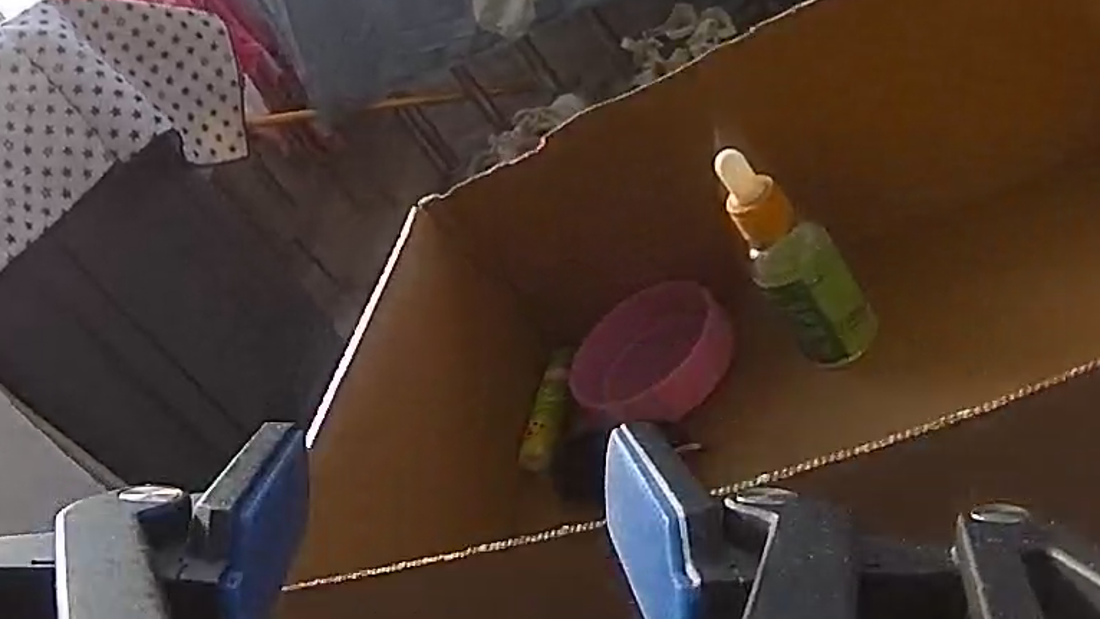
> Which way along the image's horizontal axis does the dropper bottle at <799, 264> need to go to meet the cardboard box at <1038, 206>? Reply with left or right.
Right.
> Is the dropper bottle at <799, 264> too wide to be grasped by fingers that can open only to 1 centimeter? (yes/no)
Yes.
